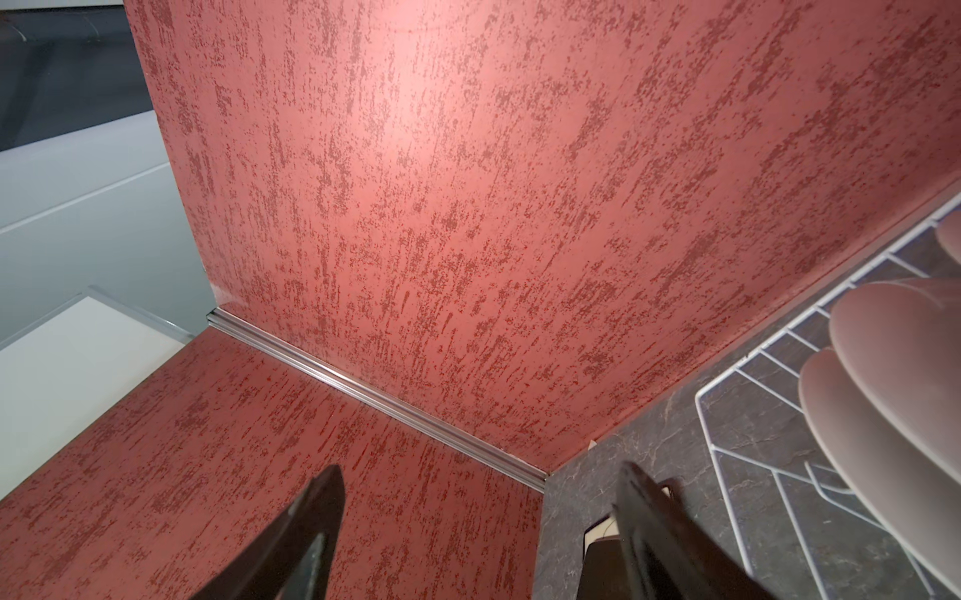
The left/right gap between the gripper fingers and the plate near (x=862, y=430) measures 7.6 inches right.
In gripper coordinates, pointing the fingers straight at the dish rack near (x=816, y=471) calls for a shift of 12.8 inches right and 7.8 inches down.
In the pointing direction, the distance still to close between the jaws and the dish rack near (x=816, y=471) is 5.8 inches.
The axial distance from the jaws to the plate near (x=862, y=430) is 2.2 inches.
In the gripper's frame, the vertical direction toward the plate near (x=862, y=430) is down.
